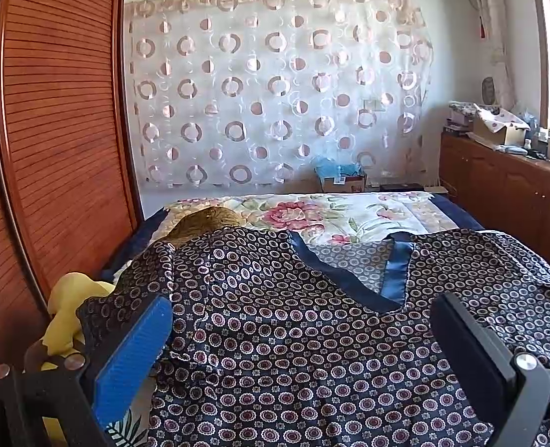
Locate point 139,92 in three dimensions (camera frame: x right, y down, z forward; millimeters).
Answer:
(-1022, -954, 1999)

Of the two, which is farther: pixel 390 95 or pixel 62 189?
pixel 390 95

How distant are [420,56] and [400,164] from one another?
0.85m

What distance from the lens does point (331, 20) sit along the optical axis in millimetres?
1801

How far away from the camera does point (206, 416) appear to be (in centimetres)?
24.7

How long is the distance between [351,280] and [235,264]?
0.17 metres

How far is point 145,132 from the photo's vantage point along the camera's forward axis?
212.1cm

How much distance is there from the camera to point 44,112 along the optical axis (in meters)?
0.68

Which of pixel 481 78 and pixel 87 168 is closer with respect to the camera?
pixel 87 168

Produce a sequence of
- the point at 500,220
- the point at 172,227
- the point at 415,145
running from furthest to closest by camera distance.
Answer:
the point at 415,145
the point at 500,220
the point at 172,227

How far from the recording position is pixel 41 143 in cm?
67.6

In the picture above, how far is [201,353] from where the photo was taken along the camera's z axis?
0.31m

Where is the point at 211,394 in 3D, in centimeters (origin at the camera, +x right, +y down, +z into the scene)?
(-6.6, 17.0, 27.1)

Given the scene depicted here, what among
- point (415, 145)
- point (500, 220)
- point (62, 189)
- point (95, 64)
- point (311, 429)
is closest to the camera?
point (311, 429)

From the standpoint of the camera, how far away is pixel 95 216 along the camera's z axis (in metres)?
1.00

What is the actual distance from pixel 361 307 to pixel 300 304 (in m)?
0.08

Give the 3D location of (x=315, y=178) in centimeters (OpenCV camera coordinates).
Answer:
(29.2, -32.7, 225.0)

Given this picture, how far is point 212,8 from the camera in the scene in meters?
1.77

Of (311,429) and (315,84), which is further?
(315,84)

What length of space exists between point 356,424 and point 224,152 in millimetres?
2117

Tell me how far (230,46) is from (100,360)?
2.23m

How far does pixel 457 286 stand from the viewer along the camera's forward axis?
40.0 cm

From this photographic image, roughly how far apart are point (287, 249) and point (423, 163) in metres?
2.08
